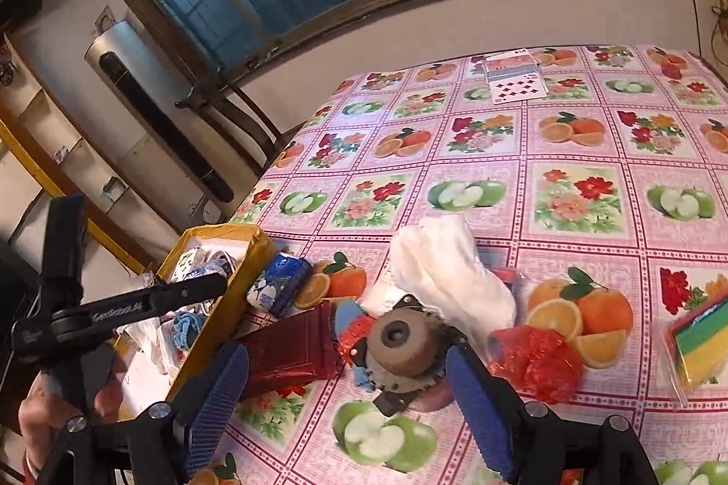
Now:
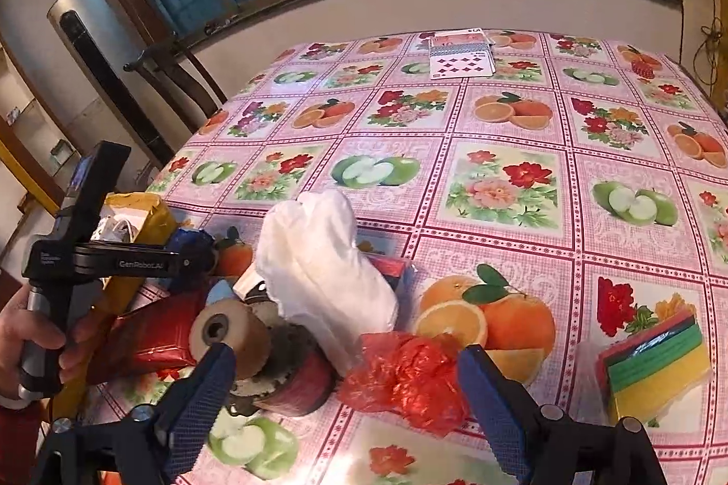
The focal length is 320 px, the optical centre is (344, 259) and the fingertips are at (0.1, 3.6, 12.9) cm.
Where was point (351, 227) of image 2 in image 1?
[473, 244]
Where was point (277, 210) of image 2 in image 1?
[402, 234]
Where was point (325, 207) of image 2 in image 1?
[450, 228]
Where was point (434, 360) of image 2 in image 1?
[553, 344]
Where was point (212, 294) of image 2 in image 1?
[340, 312]
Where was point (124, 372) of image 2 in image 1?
[244, 394]
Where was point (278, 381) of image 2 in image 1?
[437, 375]
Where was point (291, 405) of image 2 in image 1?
[434, 400]
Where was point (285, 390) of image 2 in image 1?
[441, 383]
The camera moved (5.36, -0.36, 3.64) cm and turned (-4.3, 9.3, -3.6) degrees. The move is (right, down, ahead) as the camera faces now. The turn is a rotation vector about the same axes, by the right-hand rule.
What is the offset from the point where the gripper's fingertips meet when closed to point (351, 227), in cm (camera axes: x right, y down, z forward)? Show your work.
In image 1: (473, 244)
Lens distortion: too large to triangulate
Estimated depth ~ 19.2 cm
Right of the camera = (x - centre x) * depth / focal length = (351 - 344) * 19.2 / 320 = 0.4 cm
Down from the camera = (y - centre y) * depth / focal length = (227 - 259) * 19.2 / 320 = -1.9 cm
From the fingertips = (right, down, depth) - fingertips = (0.4, -1.9, 19.2) - (0.1, 3.6, 12.9) = (0.3, -5.5, 6.3) cm
Between the fingers? no
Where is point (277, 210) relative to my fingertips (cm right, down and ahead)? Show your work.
In image 1: (402, 234)
Lens distortion: small
Without the rotation = (402, 234) rotated by (4.3, -9.3, 3.6) degrees = (352, 212)
Shift in x = 352 - 277 = 75 px
Pixels from centre = 352 - 344 = 8 px
Depth = (focal length * move right - pixels from centre * move ahead) / shift = (320 * 5.36 - 8 * 3.64) / 75 = (1715.2 - 29.12) / 75 = 1686.08 / 75 = 22.5 cm
Right of the camera ~ -4.8 cm
Down from the camera ~ -3.6 cm
From the fingertips = (right, down, depth) - fingertips = (-4.8, -3.6, 22.5) - (0.1, 3.6, 12.9) = (-4.9, -7.2, 9.6) cm
Between the fingers? no
